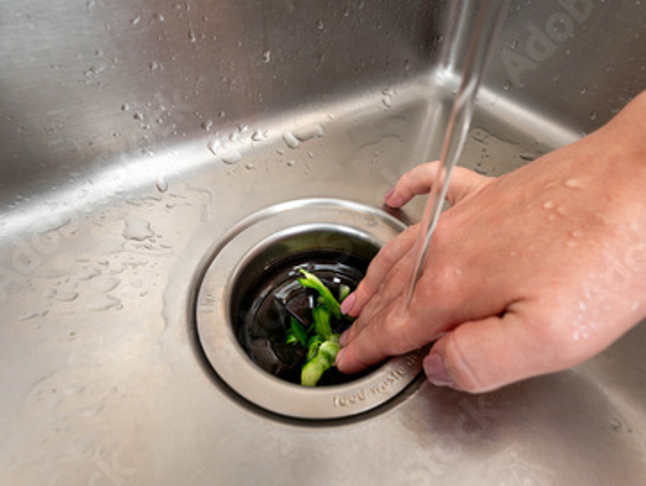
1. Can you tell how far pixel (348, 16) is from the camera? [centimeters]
33.3
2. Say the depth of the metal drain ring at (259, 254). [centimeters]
30.3
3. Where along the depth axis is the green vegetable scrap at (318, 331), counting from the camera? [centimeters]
29.5
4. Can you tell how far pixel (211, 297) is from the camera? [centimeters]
28.3
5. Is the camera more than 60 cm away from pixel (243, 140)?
No
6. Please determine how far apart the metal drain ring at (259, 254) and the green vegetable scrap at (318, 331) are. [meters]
0.046
